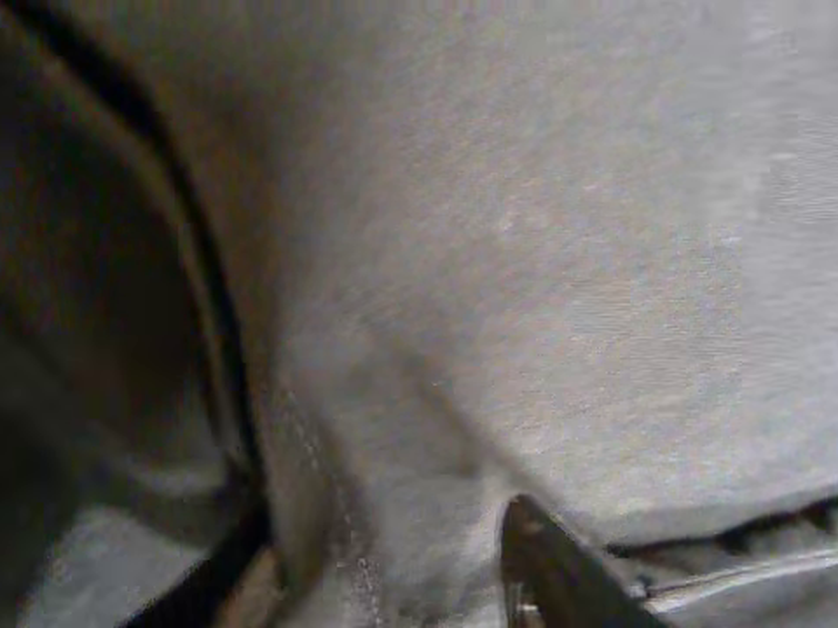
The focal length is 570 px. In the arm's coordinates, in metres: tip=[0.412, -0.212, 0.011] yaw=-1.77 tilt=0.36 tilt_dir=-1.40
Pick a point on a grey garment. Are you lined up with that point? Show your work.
Grey garment: at (594, 255)
Where the gripper would land: (375, 460)
Gap right in the image ~ 0.045 m
Gap up in the image ~ 0.038 m
Image right, in the arm's axes = (cos(yaw), sin(yaw)) = (cos(-1.77), sin(-1.77)) = (-0.198, -0.980)
Image up, in the arm's axes = (-sin(yaw), cos(yaw)) = (0.980, -0.198)
Move = gap right * image right + gap up * image up = 0.045 * (-0.198, -0.980) + 0.038 * (0.980, -0.198) = (0.028, -0.052) m
Goal = tip + move = (0.412, -0.212) + (0.028, -0.052) = (0.440, -0.264) m
Length of the move = sqrt(0.028**2 + (-0.052)**2) = 0.059 m
Lined up (within 0.02 m)? 0.059 >= 0.02, so no
